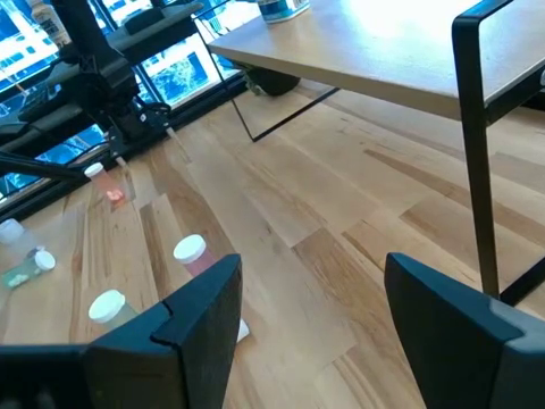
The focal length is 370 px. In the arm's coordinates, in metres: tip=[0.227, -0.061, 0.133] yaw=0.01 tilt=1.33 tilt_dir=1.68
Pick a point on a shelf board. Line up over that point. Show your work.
Shelf board: at (392, 57)
Where the gripper would land: below the image
Gap right in the image ≈ 0.057 m
Gap up in the image ≈ 0.141 m
Image right, in the arm's axes = (cos(yaw), sin(yaw)) = (cos(0.01), sin(0.01)) = (1.000, 0.010)
Image up, in the arm's axes = (-sin(yaw), cos(yaw)) = (-0.010, 1.000)
Move = gap right × image right + gap up × image up = 0.057 × (1.000, 0.010) + 0.141 × (-0.010, 1.000) = (0.056, 0.142) m
New position = tip + move = (0.227, -0.061) + (0.056, 0.142) = (0.283, 0.081) m
Distance to move = √(0.056² + 0.142²) = 0.153 m
Lined up to begin with (within 0.02 m)? 0.153 ≥ 0.02, so no
